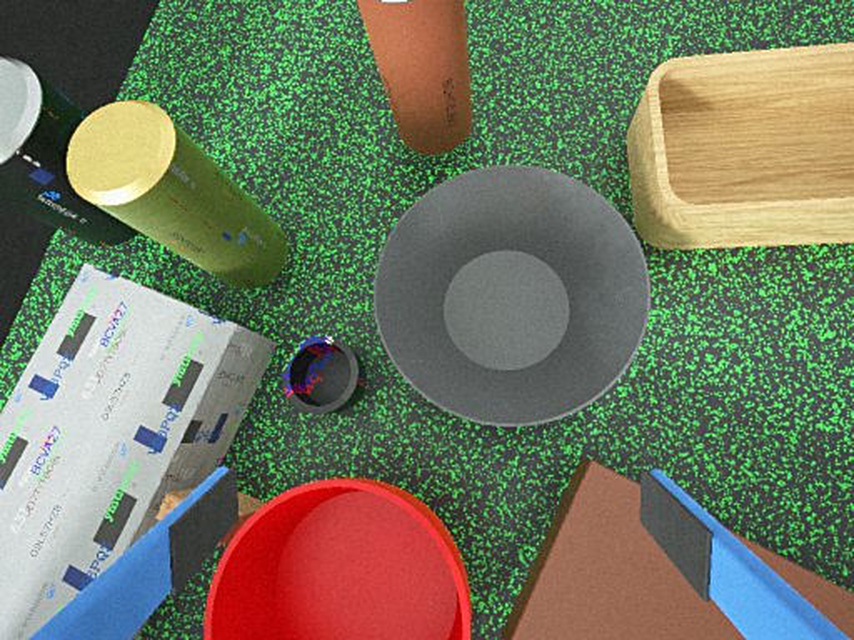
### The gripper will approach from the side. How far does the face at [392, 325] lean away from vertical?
37°

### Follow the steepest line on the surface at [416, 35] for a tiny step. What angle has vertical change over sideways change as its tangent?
90°

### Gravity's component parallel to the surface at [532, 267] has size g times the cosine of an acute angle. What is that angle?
89°

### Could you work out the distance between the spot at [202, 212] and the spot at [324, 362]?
11.7 cm

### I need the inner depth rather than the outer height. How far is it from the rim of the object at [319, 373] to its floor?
2.3 cm

